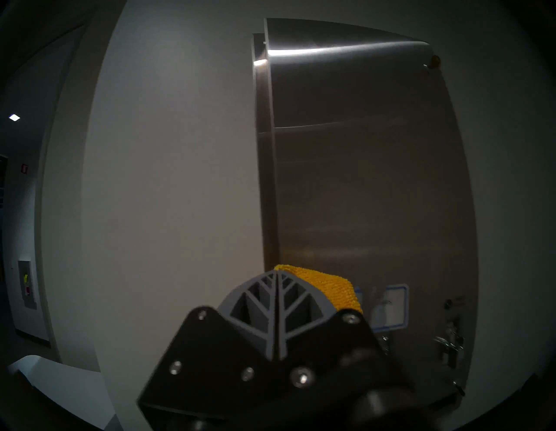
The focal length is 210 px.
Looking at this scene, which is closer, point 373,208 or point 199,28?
point 373,208

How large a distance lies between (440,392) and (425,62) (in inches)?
21.36

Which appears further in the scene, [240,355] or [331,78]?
[331,78]

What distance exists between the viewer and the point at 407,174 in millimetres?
270

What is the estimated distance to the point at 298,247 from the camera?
0.25m

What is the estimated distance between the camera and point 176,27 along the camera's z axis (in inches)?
12.42

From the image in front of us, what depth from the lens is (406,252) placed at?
0.26 meters

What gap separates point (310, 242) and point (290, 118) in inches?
6.23

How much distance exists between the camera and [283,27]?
0.903 ft

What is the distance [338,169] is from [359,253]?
108 millimetres

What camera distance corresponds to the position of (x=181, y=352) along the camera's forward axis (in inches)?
2.44

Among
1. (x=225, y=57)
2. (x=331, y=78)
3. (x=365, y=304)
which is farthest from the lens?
(x=225, y=57)

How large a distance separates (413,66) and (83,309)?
97.6 cm

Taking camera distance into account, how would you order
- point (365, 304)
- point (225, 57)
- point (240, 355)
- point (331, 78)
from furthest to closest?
point (225, 57), point (331, 78), point (365, 304), point (240, 355)

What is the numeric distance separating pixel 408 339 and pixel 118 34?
725 millimetres

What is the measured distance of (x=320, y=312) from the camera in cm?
7.8

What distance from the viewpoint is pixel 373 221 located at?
0.26m

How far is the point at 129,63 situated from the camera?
0.30 metres

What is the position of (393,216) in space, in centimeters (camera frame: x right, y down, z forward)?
(15.0, 0.0, 26.3)

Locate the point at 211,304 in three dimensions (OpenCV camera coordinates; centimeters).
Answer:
(-9.0, 12.1, 28.1)

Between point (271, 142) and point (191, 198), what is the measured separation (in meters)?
0.14

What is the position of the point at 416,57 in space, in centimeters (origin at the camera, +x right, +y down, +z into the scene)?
(23.1, -26.4, 29.1)
